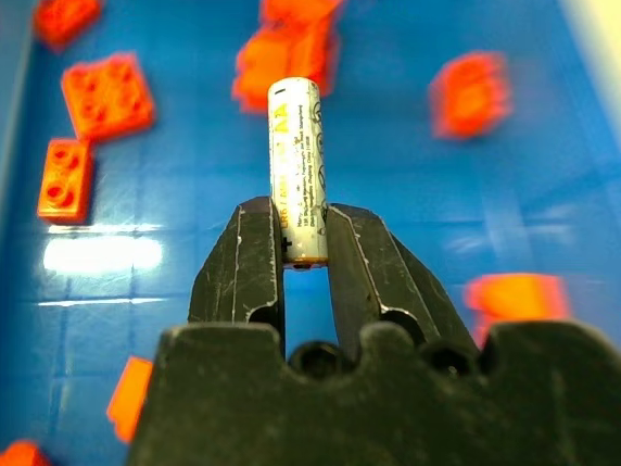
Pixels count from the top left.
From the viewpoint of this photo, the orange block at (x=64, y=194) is 6.1 in away.
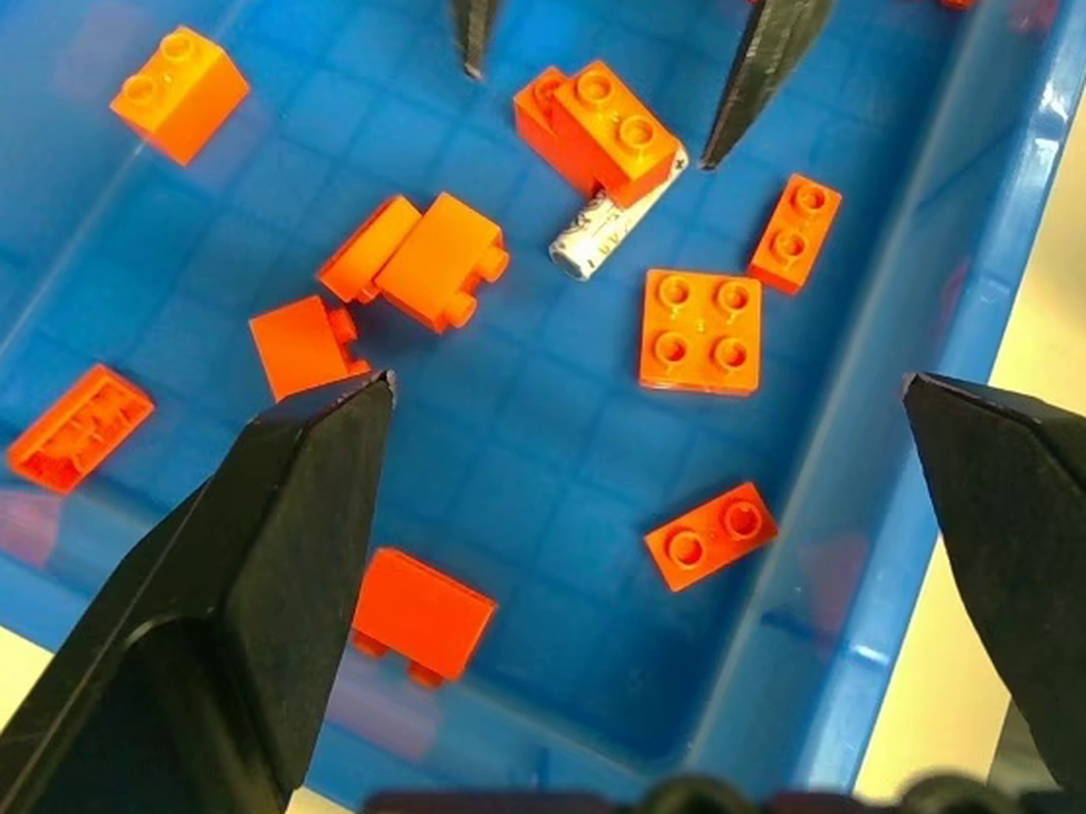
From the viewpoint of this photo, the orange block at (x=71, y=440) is 7.5 in away.
